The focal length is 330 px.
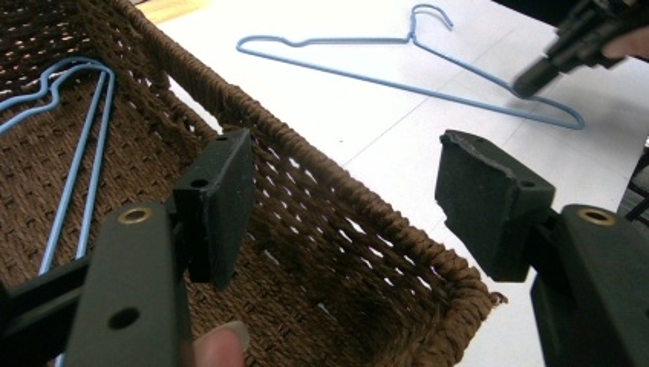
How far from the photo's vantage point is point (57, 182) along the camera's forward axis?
0.249m

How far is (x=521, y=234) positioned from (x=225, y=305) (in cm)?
18.1

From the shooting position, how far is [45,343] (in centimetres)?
6.2

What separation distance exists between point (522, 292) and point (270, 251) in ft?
0.605

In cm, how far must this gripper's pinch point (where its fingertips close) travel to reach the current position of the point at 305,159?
4.3

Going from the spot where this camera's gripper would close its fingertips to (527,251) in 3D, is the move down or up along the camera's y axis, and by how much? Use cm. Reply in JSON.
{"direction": "down", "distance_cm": 2.2}

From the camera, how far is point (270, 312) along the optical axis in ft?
0.688

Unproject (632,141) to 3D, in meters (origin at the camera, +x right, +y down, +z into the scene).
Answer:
(0.333, -0.046, 0.356)

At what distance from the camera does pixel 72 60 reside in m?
0.306

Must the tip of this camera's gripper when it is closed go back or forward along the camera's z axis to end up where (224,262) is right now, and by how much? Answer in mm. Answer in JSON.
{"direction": "back", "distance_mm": 23}

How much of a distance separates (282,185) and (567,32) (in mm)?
338

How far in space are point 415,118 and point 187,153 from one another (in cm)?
22.1

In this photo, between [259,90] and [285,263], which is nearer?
[285,263]

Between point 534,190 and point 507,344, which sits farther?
point 507,344

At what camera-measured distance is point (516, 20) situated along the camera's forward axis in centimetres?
49.4

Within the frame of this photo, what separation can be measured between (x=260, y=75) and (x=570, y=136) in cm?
33.6

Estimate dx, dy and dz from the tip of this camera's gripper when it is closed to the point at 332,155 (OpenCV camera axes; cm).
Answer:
(0.3, -2.1, 19.2)

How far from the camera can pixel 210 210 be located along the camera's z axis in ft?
0.254

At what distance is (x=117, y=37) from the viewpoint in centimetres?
24.7

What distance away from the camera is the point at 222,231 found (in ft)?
0.272

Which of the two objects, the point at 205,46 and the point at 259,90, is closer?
the point at 259,90

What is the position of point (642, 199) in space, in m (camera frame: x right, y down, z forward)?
(0.982, 0.049, 1.020)

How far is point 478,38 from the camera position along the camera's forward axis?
451 mm

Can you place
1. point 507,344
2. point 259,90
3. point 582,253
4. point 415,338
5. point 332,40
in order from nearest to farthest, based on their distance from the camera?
1. point 582,253
2. point 415,338
3. point 507,344
4. point 259,90
5. point 332,40

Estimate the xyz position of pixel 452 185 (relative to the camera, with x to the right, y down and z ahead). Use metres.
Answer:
(0.041, 0.001, 0.105)

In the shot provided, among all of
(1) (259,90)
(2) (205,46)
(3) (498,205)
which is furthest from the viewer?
(2) (205,46)

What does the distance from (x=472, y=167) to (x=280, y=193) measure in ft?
0.352
